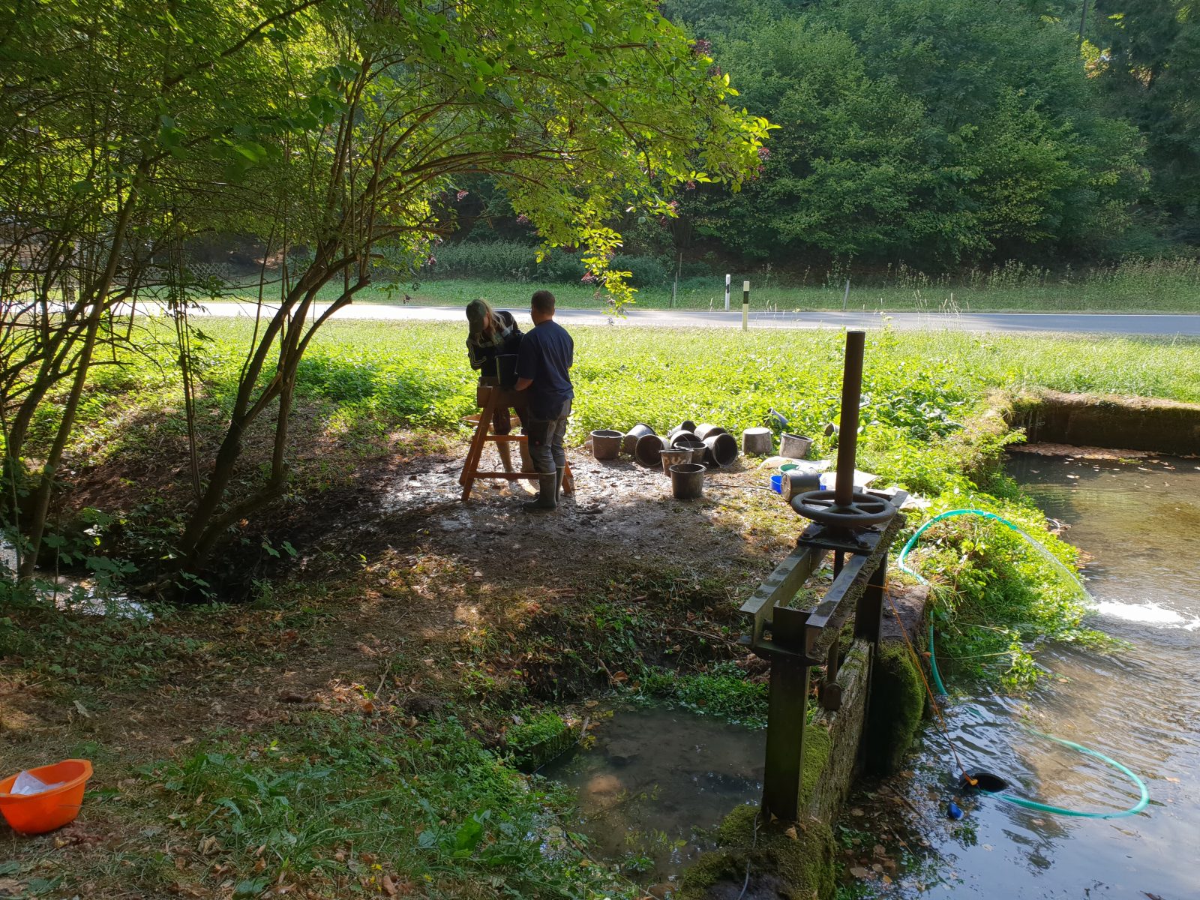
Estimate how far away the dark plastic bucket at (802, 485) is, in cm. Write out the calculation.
Opposite edges: (781, 486), (820, 486)
True span ≈ 29.7 cm
Span in pixels = 820 - 781 = 39 px
Focal length ≈ 800 px
Depth = focal length × true span / span in pixels = 800 × 29.7 / 39 = 609.2 cm
